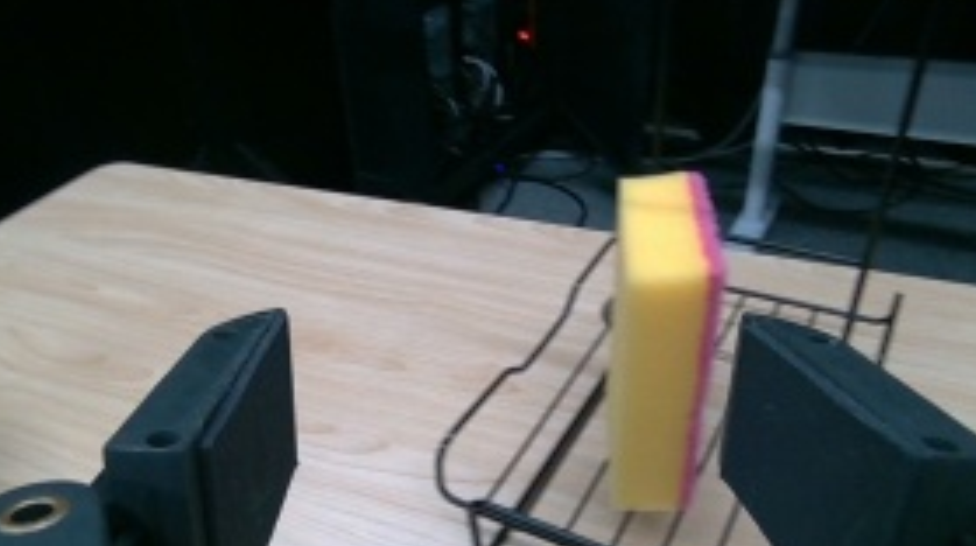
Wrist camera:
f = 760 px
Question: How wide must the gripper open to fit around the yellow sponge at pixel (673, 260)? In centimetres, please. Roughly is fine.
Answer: 3 cm

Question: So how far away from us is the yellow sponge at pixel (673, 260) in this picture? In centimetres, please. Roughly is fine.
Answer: 24 cm

